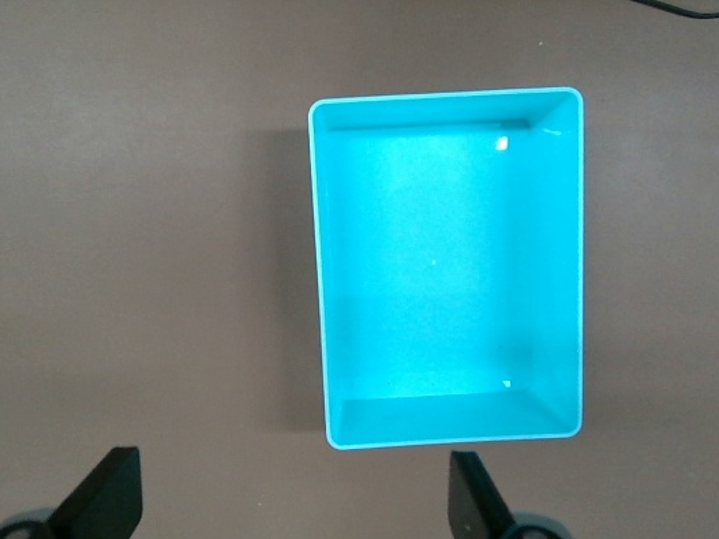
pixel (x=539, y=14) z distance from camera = 55 cm
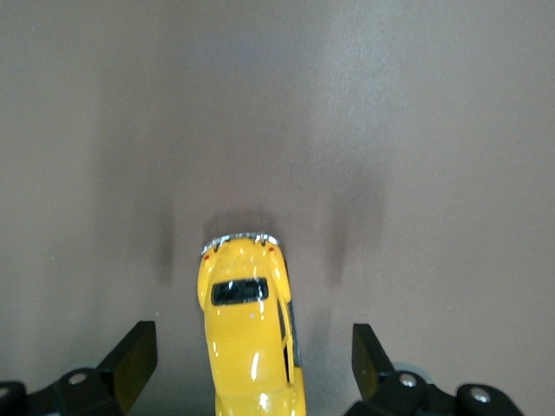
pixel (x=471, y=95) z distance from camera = 18 cm
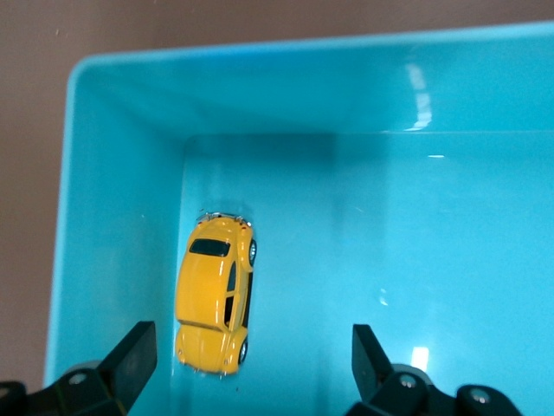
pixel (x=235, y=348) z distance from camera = 22 cm
